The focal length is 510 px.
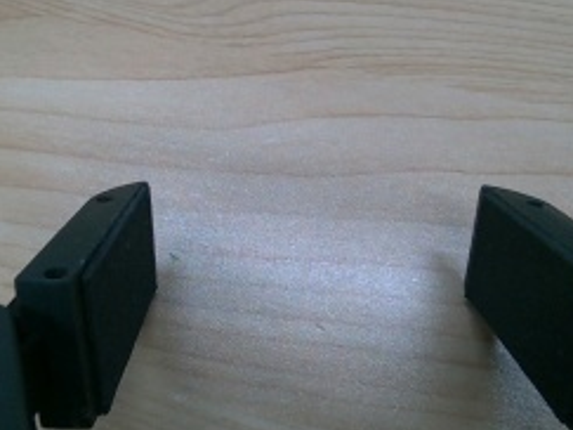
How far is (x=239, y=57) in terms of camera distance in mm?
134

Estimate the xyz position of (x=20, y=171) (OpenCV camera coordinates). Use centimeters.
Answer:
(-6.2, -1.0, 11.6)

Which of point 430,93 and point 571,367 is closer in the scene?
point 571,367

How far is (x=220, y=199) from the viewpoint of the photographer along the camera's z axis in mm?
115

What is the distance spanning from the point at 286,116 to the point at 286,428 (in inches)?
2.78

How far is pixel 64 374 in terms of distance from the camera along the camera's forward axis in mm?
66

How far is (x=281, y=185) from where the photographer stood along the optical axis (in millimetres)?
117

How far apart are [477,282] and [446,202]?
2.2 centimetres

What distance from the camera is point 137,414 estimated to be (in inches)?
3.71

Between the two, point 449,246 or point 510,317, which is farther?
point 449,246

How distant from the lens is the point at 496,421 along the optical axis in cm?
9.7

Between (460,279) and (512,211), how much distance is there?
0.101ft

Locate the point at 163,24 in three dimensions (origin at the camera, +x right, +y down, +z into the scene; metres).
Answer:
(-0.034, -0.052, 0.139)

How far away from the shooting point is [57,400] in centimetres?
6.7

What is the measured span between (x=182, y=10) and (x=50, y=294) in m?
0.10

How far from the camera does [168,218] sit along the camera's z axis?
0.11 m

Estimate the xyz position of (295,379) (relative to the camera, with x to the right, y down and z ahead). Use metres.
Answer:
(0.002, 0.031, 0.098)

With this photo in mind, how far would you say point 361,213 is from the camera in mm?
115

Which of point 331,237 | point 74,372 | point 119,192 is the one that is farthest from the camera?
point 331,237

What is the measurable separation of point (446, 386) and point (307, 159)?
0.06 metres

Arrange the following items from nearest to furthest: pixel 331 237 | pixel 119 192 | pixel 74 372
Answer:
pixel 74 372, pixel 119 192, pixel 331 237

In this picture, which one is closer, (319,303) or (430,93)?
(319,303)
